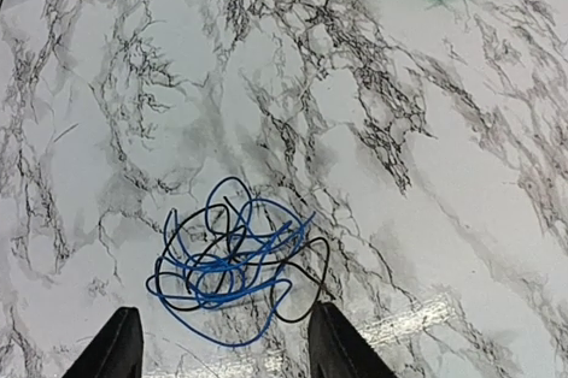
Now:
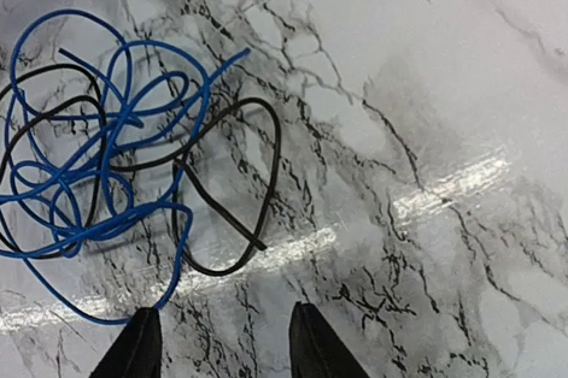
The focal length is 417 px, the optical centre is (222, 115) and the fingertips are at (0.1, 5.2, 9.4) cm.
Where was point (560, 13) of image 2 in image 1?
[471, 207]
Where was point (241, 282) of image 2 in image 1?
[303, 326]
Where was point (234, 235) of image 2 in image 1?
[302, 302]
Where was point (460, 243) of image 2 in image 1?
[410, 312]
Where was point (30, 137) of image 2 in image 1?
[179, 239]
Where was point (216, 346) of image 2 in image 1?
[287, 360]
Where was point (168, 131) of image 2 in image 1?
[268, 247]
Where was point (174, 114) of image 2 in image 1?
[272, 240]
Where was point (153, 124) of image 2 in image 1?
[260, 243]
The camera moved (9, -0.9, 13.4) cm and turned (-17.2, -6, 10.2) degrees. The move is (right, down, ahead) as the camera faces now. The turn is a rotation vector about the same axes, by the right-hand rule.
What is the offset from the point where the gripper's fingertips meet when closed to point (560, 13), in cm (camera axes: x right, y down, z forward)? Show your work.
Match in image 1: (471, 207)
Lens distortion: too large to triangulate
Estimated depth ~ 11.4 cm
Right of the camera ~ 12.3 cm
Down from the camera ~ -3.7 cm
Offset = (right, down, depth) - fingertips = (12.3, -3.7, 11.4) - (0.1, 5.2, 9.4) = (12.2, -8.9, 2.0) cm
Between the fingers? no
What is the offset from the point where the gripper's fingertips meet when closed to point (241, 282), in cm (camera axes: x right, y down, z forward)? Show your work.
Match in image 1: (303, 326)
Lens distortion: too large to triangulate
Estimated depth ~ 13.1 cm
Right of the camera ~ 0.6 cm
Down from the camera ~ 5.5 cm
Offset = (right, down, depth) - fingertips = (0.6, 5.5, 13.1) - (0.1, 5.2, 9.4) = (0.5, 0.3, 3.7) cm
Between the fingers? no
